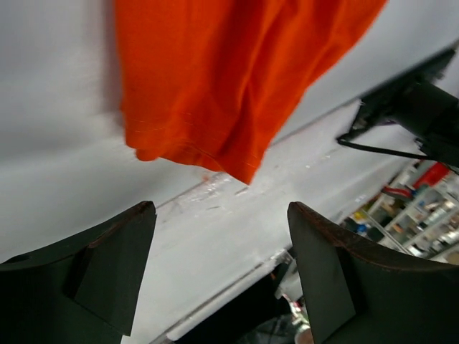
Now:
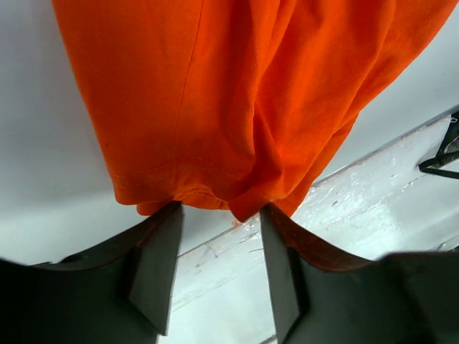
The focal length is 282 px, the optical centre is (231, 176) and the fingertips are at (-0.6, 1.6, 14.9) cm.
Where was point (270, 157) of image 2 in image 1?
[251, 114]
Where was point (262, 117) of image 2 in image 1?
[249, 81]
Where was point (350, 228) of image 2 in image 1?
[280, 194]
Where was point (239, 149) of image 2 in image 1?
[229, 109]
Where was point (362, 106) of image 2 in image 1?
[313, 81]
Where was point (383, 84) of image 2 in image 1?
[328, 65]
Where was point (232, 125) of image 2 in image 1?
[226, 85]
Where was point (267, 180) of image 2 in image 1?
[245, 138]
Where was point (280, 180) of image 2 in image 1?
[254, 138]
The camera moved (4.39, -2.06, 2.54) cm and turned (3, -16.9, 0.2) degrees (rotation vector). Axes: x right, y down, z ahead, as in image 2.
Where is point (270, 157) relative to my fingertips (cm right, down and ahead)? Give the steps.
Same point in image 1: (251, 114)
Lens distortion: small
With the camera's turn undone = (251, 114) rotated by (-3, 16.9, -0.2) degrees = (338, 126)
Parallax in x = 338 − 270 = 68 px
Pixels from centre = 338 − 231 = 107 px
Depth = (focal length × move right − pixels from centre × move ahead) / parallax = (282 × 4.39 − 107 × 2.54) / 68 = (1237.98 − 271.78) / 68 = 966.2 / 68 = 14.2 cm
Right of the camera = (x − centre x) × depth / focal length = (270 − 231) × 14.2 / 282 = 2.0 cm
Down from the camera = (y − centre y) × depth / focal length = (157 − 176) × 14.2 / 282 = -1.0 cm
Offset = (right, down, depth) − fingertips = (2.0, -1.0, 14.2) − (-0.6, 1.6, 14.9) = (2.6, -2.6, -0.7) cm
Between the fingers? no
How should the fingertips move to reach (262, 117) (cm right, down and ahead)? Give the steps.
Same point in image 1: (249, 81)
Lens distortion: small
With the camera's turn undone = (249, 81) rotated by (-3, 16.9, -0.2) degrees = (335, 91)
Parallax in x = 335 − 262 = 73 px
Pixels from centre = 335 − 231 = 104 px
Depth = (focal length × move right − pixels from centre × move ahead) / parallax = (282 × 4.39 − 104 × 2.54) / 73 = (1237.98 − 264.16) / 73 = 973.82 / 73 = 13.3 cm
Right of the camera = (x − centre x) × depth / focal length = (262 − 231) × 13.3 / 282 = 1.5 cm
Down from the camera = (y − centre y) × depth / focal length = (117 − 176) × 13.3 / 282 = -2.8 cm
Offset = (right, down, depth) − fingertips = (1.5, -2.8, 13.3) − (-0.6, 1.6, 14.9) = (2.1, -4.4, -1.6) cm
Between the fingers? no
